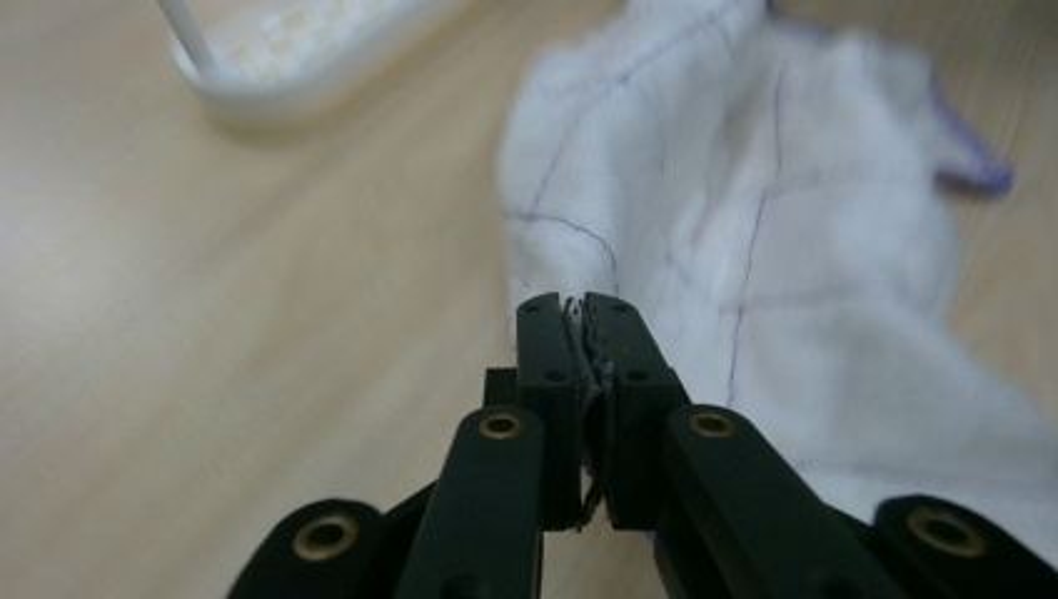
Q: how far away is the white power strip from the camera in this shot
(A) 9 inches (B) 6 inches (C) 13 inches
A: A
